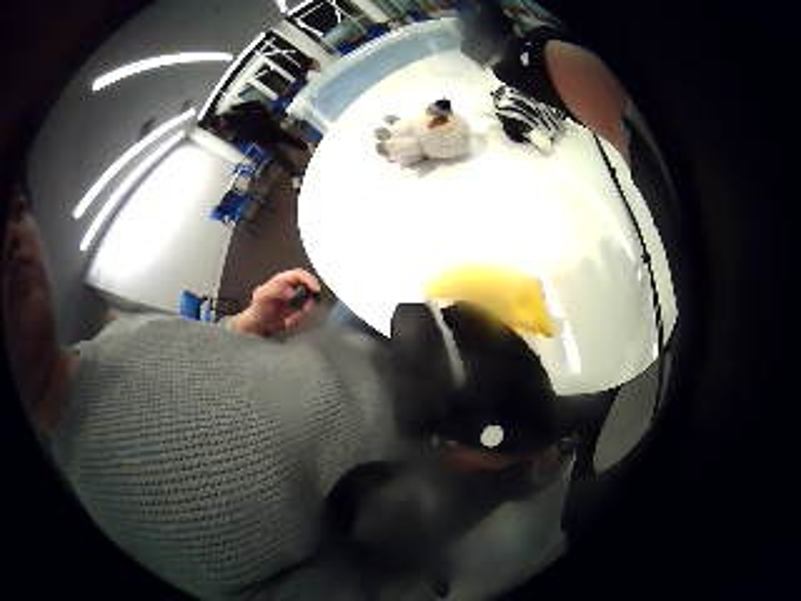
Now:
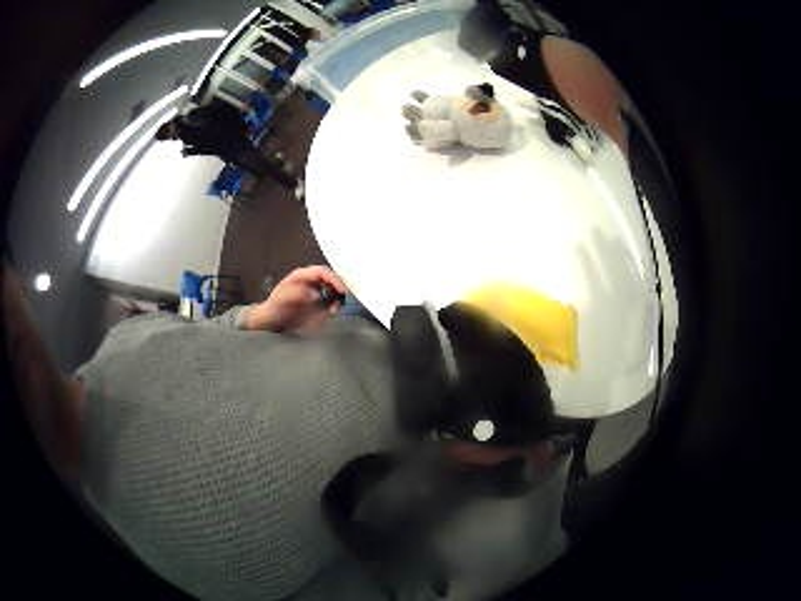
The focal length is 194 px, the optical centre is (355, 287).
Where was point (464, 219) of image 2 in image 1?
[430, 219]
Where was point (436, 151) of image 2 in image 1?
[409, 166]
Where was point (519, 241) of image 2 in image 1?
[478, 230]
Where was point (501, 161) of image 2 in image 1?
[465, 167]
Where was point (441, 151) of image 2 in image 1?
[413, 165]
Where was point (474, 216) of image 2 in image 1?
[438, 216]
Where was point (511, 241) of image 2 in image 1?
[471, 231]
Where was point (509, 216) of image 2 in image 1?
[469, 211]
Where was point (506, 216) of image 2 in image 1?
[466, 212]
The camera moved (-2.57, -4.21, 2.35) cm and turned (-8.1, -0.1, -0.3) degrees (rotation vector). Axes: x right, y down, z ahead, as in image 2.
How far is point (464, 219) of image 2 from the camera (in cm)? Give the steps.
Match in image 1: (430, 219)
Lens distortion: too large to triangulate
Depth by eye ~ 19.5 cm
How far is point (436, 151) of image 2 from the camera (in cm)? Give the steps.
Match in image 1: (409, 166)
Lens distortion: too large to triangulate
Depth by eye ~ 22.2 cm
